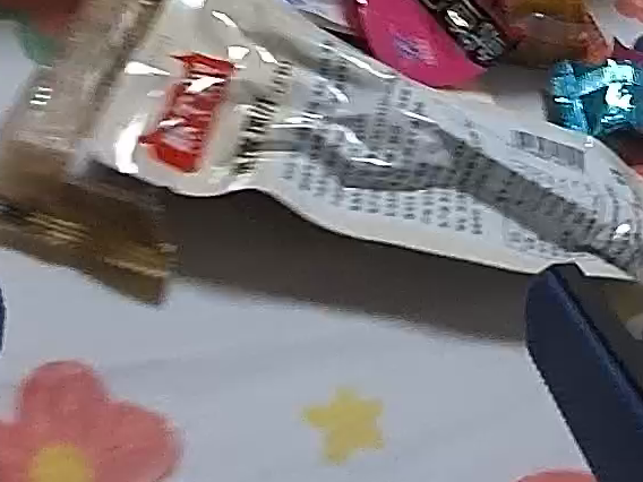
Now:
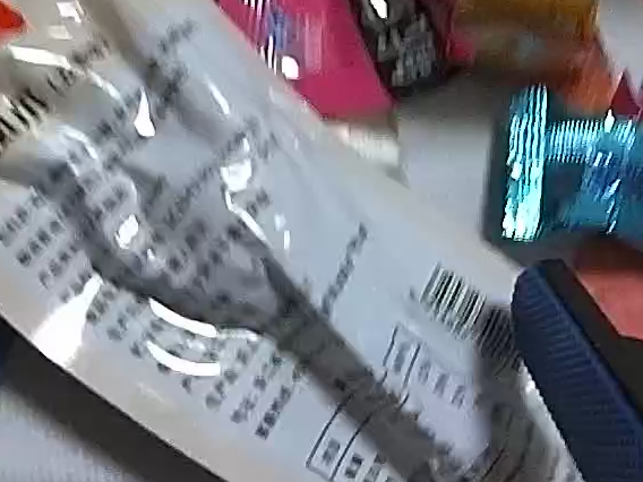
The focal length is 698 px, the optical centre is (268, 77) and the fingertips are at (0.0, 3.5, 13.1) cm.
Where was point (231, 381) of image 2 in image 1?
[445, 211]
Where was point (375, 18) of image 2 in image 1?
[459, 28]
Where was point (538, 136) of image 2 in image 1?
[571, 83]
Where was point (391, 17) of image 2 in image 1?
[468, 26]
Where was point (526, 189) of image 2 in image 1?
[574, 111]
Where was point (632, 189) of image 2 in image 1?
[640, 99]
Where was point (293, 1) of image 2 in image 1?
[406, 30]
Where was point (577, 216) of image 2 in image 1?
[610, 119]
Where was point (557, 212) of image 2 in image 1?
[597, 120]
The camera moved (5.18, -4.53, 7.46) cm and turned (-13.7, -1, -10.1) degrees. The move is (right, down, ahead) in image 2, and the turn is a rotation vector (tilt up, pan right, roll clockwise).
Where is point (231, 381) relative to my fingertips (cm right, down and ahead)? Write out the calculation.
In image 1: (445, 211)
Lens distortion: large, but it mostly cancels out here
With the camera's turn undone = (445, 211) rotated by (13.7, 1, 10.1) degrees = (443, 73)
Shift in y = 73 - 381 = -308 px
Pixels from centre = 73 - 77 = -4 px
Depth = (focal length * move down - pixels from centre * move ahead) / shift = (698 * (-4.53) - (-4) * 7.46) / (-308) = (-3161.94 - (-29.84)) / (-308) = -3132.1 / (-308) = 10.2 cm
Right of the camera ~ -0.6 cm
Down from the camera ~ 4.8 cm
Offset = (right, down, depth) - fingertips = (-0.6, 4.8, 10.2) - (0.0, 3.5, 13.1) = (-0.6, 1.3, -2.9) cm
Is that point where the fingertips would close? maybe
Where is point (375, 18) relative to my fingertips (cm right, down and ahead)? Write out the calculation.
In image 1: (459, 28)
Lens distortion: small
With the camera's turn undone = (459, 28) rotated by (13.7, 1, 10.1) degrees = (501, -108)
Shift in x = 501 - 375 = 126 px
Pixels from centre = 501 - 268 = 233 px
Depth = (focal length * move right - pixels from centre * move ahead) / shift = (698 * 5.18 - 233 * 7.46) / 126 = (3615.64 - 1738.18) / 126 = 1877.46 / 126 = 14.9 cm
Right of the camera = (x - centre x) * depth / focal length = (375 - 268) * 14.9 / 698 = 2.3 cm
Down from the camera = (y - centre y) * depth / focal length = (18 - 77) * 14.9 / 698 = -1.3 cm
Offset = (right, down, depth) - fingertips = (2.3, -1.3, 14.9) - (0.0, 3.5, 13.1) = (2.3, -4.8, 1.8) cm
Is that point where the fingertips would close? no
